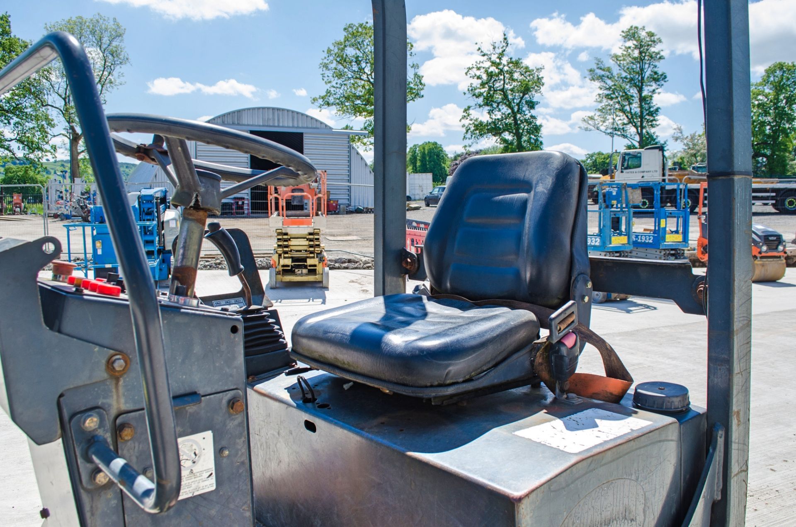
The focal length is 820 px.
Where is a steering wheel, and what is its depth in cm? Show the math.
Position in the image: (207, 136)
Edge pixels: (108, 127), (315, 171)
Size in pixels = √((315 − 108)² + (171 − 127)²) = 212 px
Actual size ≈ 35.7 cm
Depth = focal length × actual size / size in pixels = 820 × 35.7 / 212 = 138.1 cm
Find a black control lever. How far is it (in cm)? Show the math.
Position in the image: (229, 254)
Edge pixels: (211, 221), (251, 302)
Size in pixels = √((251 − 211)² + (302 − 221)²) = 90 px
Actual size ≈ 17.9 cm
Depth = focal length × actual size / size in pixels = 820 × 17.9 / 90 = 163.1 cm
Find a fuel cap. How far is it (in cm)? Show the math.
Position in the image: (661, 397)
Edge pixels: (633, 395), (690, 399)
Size in pixels = √((690 − 633)² + (399 − 395)²) = 57 px
Actual size ≈ 11.1 cm
Depth = focal length × actual size / size in pixels = 820 × 11.1 / 57 = 159.7 cm
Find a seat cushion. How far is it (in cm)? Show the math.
Position in the image: (416, 338)
Edge pixels: (294, 340), (537, 335)
Size in pixels = √((537 − 294)² + (340 − 335)²) = 243 px
Actual size ≈ 45.7 cm
Depth = focal length × actual size / size in pixels = 820 × 45.7 / 243 = 154.2 cm
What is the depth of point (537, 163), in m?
1.91
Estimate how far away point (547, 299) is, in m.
1.81
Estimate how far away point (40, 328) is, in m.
1.11
